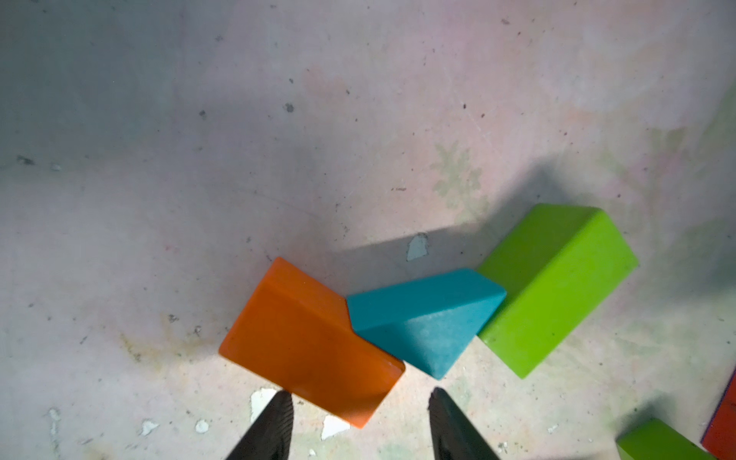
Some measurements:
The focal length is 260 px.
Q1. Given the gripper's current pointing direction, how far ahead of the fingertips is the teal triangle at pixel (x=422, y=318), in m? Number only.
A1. 0.006

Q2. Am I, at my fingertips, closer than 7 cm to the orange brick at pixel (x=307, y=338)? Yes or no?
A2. Yes

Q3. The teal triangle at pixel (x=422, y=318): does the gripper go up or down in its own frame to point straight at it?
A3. up

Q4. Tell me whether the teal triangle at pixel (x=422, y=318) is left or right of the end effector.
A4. right

